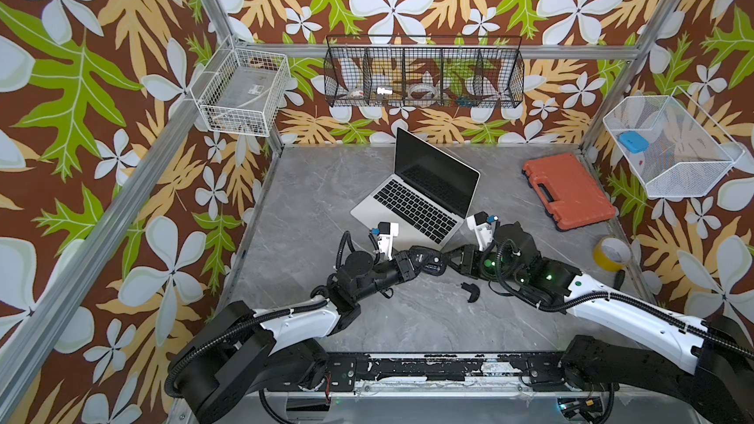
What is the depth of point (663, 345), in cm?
45.3
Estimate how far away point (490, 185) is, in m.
1.11
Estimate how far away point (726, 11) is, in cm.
69.2
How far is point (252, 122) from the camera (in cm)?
79.4
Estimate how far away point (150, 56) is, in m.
0.66
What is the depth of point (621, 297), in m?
0.51
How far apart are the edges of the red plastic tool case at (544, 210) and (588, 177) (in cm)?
19.9
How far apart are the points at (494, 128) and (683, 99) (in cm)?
54.8
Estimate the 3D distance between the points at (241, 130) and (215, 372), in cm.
57.7
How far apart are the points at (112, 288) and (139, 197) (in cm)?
16.6
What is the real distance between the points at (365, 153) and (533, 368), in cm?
84.6
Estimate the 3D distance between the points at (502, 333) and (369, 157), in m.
0.72
